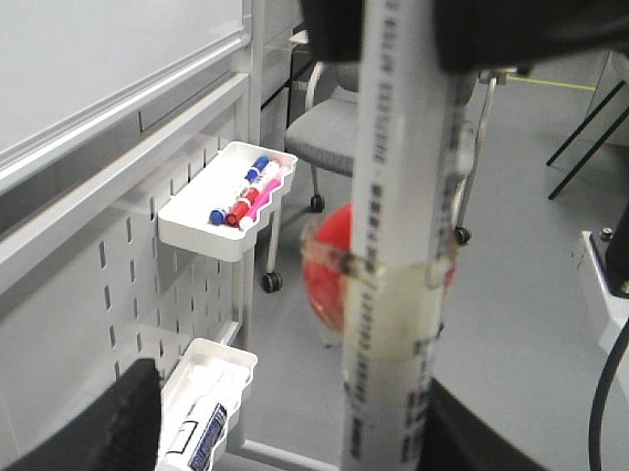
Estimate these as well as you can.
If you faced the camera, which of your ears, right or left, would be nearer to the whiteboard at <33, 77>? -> right
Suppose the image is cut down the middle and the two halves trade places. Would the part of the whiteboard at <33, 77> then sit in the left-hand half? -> no
